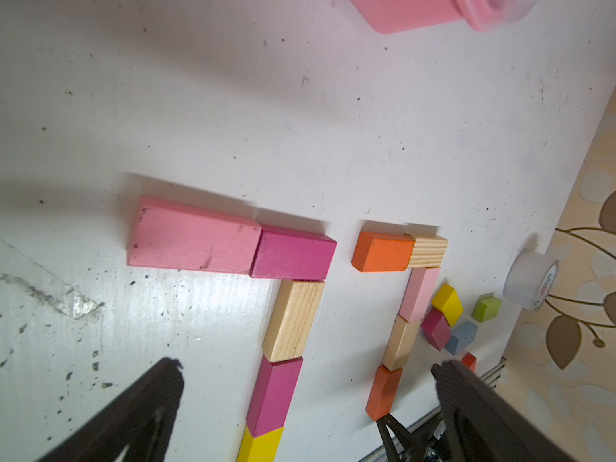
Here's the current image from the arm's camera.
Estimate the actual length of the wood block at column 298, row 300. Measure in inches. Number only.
2.3
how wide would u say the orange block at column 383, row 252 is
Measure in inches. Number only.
1.3
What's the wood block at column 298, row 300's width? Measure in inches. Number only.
1.2
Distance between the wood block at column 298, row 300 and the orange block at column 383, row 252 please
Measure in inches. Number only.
3.3
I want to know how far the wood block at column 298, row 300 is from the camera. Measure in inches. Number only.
7.4
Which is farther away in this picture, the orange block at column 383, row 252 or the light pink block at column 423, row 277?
light pink block
